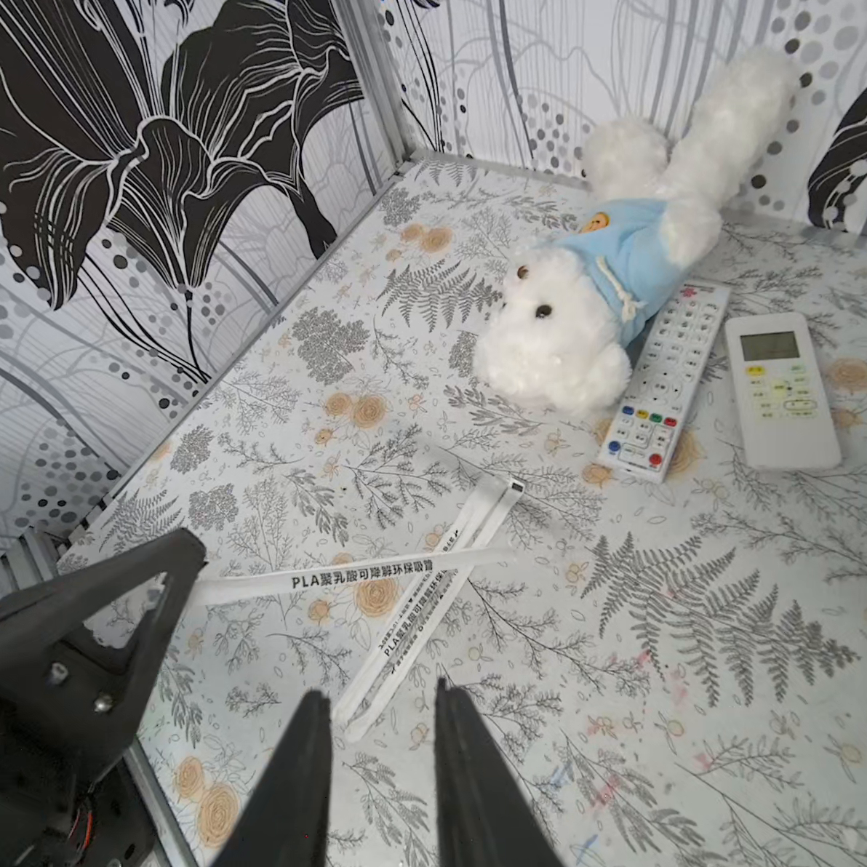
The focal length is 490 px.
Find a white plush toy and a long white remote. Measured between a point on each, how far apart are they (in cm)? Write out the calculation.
White plush toy: pixel (586, 289), depth ≈ 38.1 cm
Long white remote: pixel (639, 446), depth ≈ 38.7 cm
Offset in the image plane ≈ 12.3 cm
Depth offset = 38.7 − 38.1 = 0.6 cm
Distance = √(offset in the image plane² + depth offset²) = √(12.3² + 0.6²) = 12.3 cm
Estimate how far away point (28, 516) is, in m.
0.630
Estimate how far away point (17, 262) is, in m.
0.506
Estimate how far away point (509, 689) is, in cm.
35.7
